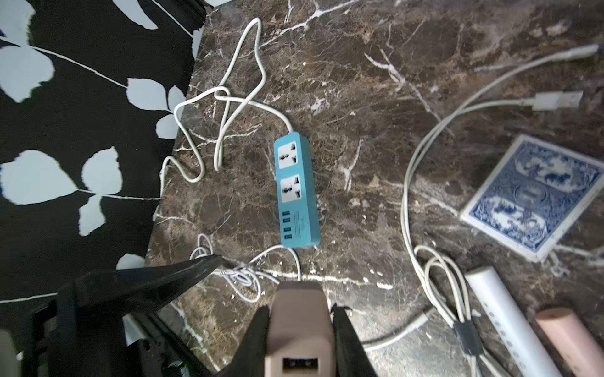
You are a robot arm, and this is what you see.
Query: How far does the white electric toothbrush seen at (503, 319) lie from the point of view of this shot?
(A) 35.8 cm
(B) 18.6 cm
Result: B
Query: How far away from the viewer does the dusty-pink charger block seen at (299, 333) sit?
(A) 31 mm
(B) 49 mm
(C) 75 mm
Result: C
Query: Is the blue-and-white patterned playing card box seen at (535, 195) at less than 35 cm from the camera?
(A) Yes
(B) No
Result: A
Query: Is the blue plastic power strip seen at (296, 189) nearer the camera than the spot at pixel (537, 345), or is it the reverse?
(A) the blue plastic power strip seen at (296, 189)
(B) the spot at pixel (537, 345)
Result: B
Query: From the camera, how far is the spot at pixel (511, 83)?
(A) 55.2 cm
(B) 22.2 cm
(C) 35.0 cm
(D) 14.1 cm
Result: B
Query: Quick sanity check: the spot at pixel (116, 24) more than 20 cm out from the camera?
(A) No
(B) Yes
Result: B
